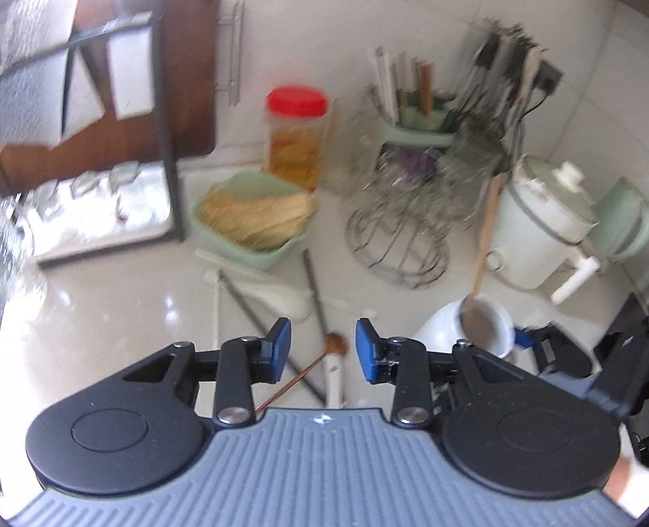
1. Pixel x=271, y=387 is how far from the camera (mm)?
292 mm, roughly.
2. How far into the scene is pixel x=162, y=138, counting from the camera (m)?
0.273 m, roughly.
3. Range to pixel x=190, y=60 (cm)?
Close to 30.8 cm.
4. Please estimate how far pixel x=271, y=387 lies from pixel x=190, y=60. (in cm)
About 41.1 cm, straight-line.
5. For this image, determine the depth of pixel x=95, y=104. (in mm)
227 mm.
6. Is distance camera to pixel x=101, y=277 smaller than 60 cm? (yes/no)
Yes.
